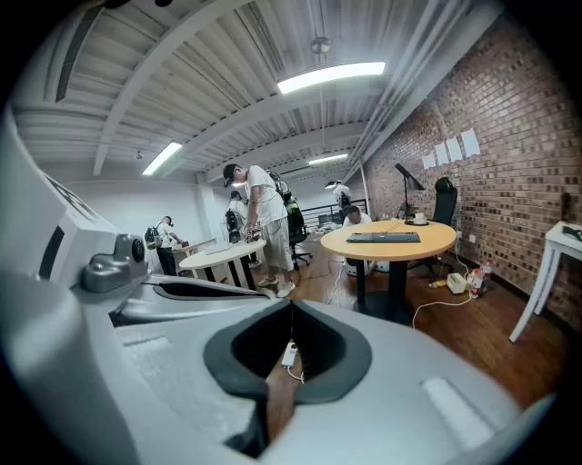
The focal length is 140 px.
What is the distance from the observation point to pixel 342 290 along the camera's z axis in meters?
1.581

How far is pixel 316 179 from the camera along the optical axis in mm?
5361

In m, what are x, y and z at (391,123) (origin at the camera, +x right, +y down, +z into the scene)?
(2.222, -2.411, 2.198)

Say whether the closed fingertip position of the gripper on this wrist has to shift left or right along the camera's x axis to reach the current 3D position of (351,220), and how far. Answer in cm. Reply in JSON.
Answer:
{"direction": "right", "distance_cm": 81.3}

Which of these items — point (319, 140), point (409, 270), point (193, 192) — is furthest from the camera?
point (193, 192)

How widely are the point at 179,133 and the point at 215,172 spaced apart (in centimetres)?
214.1

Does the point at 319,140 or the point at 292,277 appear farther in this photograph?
the point at 319,140

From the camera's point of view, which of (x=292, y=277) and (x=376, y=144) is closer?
(x=292, y=277)

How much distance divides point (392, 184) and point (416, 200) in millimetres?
1077

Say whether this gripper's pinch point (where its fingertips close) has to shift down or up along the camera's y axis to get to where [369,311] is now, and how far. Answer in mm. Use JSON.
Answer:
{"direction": "down", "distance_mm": 715}

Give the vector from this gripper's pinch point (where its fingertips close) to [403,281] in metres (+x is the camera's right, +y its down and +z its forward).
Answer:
(1.027, 0.407, 0.912)

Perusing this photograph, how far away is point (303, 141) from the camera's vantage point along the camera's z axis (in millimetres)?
3238

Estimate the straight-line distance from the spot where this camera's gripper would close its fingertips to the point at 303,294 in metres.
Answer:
1.764

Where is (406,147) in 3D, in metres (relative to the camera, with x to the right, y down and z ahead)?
(2.281, -1.670, 2.001)

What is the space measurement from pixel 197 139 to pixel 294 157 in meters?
3.405

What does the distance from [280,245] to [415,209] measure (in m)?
2.811

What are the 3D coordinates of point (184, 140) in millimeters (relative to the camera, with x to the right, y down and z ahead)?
(-2282, -1923, 2126)

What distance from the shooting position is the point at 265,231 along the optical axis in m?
1.575

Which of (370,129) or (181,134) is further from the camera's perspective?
(370,129)

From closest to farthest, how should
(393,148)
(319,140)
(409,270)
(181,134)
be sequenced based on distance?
(409,270) < (181,134) < (393,148) < (319,140)

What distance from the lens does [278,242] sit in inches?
60.72

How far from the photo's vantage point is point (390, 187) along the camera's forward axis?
3.156m

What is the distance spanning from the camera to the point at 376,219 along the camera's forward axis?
4.668 meters

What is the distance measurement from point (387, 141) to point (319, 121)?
1760mm

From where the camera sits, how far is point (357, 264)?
3.833 ft

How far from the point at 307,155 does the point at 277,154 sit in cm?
180.0

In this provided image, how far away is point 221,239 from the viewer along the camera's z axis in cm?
458.4
